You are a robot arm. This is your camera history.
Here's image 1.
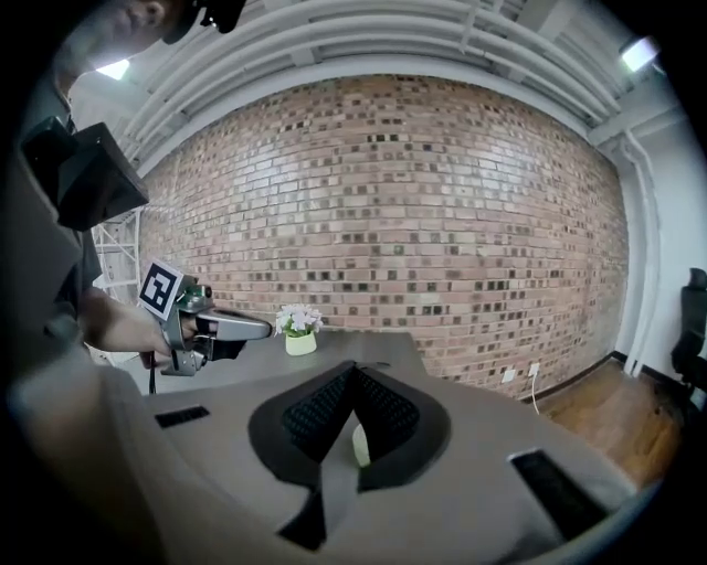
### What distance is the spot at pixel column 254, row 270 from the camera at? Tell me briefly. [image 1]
Roughly 888 millimeters.

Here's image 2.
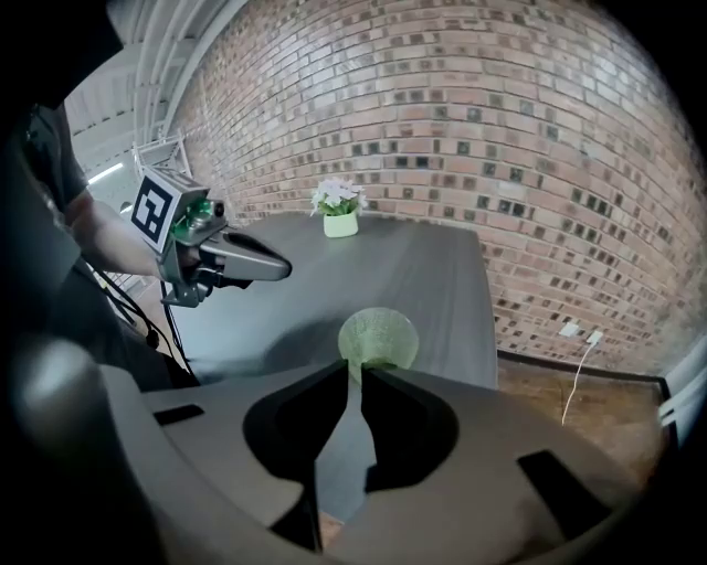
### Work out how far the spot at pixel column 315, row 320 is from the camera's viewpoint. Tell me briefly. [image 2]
305 millimeters from the camera.

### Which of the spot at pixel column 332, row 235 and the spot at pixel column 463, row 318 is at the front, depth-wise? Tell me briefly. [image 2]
Closer: the spot at pixel column 463, row 318

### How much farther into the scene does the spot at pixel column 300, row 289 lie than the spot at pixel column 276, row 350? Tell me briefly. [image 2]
By about 122 millimeters.

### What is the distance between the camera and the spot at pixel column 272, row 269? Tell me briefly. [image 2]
About 184 millimeters.

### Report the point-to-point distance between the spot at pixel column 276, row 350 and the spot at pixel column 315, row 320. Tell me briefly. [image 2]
About 88 millimeters apart.

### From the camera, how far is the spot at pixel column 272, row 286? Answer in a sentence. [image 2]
It's about 401 millimeters away.

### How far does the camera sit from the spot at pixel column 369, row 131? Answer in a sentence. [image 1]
It's about 724 millimeters away.

